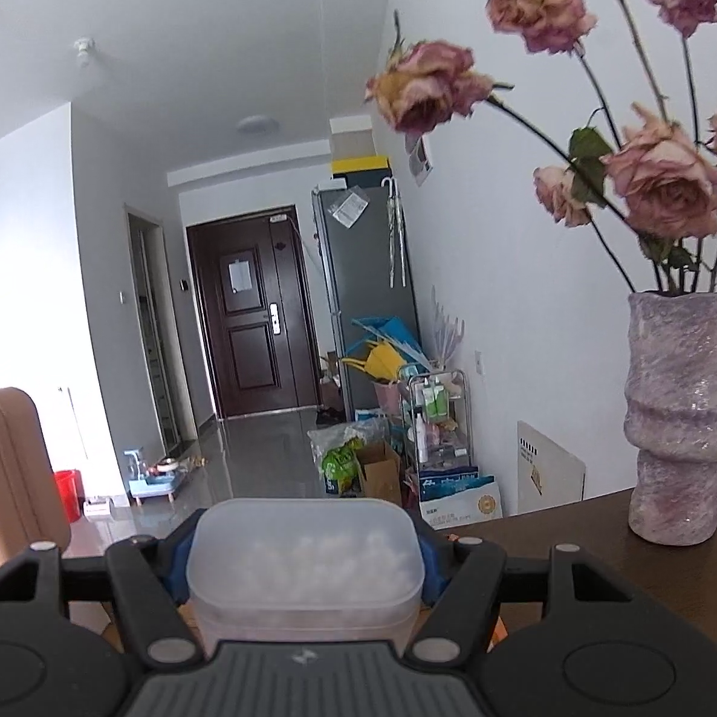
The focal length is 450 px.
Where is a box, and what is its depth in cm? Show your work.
Pixel: (380, 465)
Edge pixels: (359, 474), (400, 474)
Size in pixels = 400 - 359 = 41 px
Physical size ≈ 19.8 cm
Distance = focal length * physical size / size in pixels = 450 * 19.8 / 41 = 217.3 cm
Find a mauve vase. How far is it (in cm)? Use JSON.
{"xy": [685, 381], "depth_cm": 28.2}
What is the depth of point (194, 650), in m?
0.056
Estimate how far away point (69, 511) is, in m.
2.575
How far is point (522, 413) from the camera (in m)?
1.280
